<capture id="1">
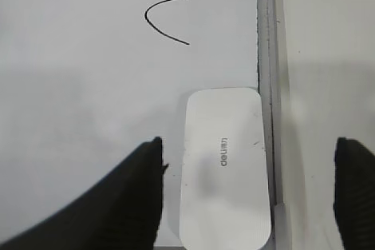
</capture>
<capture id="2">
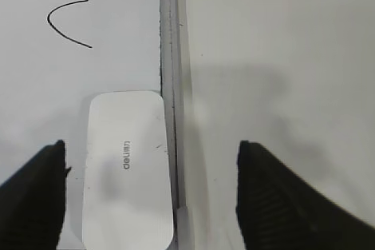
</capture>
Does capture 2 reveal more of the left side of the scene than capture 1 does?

No.

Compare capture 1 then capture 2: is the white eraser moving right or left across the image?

Left.

